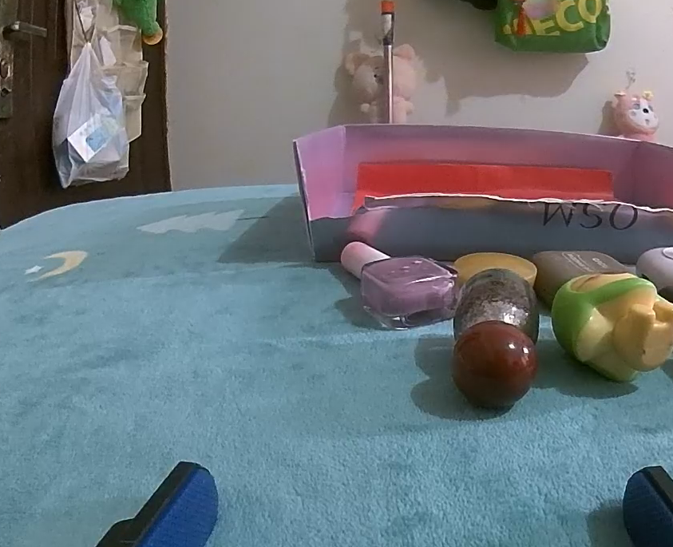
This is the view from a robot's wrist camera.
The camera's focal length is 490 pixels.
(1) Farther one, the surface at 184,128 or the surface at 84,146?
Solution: The surface at 184,128
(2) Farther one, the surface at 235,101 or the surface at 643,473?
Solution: The surface at 235,101
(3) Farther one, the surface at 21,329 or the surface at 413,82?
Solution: The surface at 413,82
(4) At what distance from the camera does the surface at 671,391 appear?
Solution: Approx. 13.5 cm
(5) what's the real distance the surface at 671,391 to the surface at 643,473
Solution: Approx. 6.8 cm
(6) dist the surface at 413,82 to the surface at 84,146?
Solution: Approx. 85.1 cm
